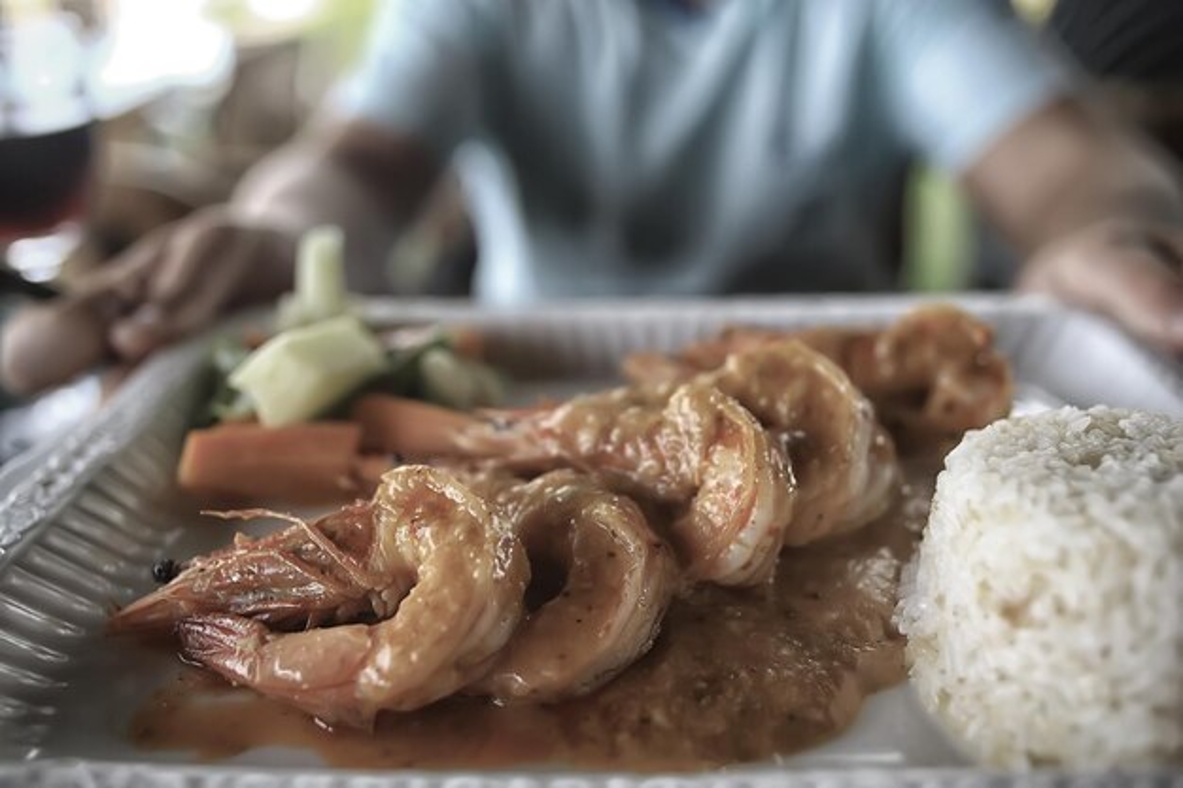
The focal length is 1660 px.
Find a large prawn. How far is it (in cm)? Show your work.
Position in the image: (656, 465)
Endpoints: (411, 405), (792, 507)
Size in the image = √((792 - 411)² + (507 - 405)²) = 394 px
Physical size ≈ 8.6 cm
Distance from the camera = focal length × physical size / size in the image = 1660 × 8.6 / 394 = 36.2 cm
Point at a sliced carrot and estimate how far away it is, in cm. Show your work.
Position in the image: (273, 462)
Endpoints: (178, 467), (358, 458)
Size in the image = √((358 - 178)² + (467 - 458)²) = 180 px
Physical size ≈ 4.6 cm
Distance from the camera = focal length × physical size / size in the image = 1660 × 4.6 / 180 = 42.4 cm
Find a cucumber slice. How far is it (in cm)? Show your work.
Position in the image: (308, 369)
Endpoints: (248, 395), (377, 341)
Size in the image = √((377 - 248)² + (395 - 341)²) = 140 px
Physical size ≈ 3.6 cm
Distance from the camera = focal length × physical size / size in the image = 1660 × 3.6 / 140 = 42.7 cm
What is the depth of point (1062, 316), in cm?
48.7
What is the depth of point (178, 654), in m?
0.350
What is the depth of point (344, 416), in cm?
44.3
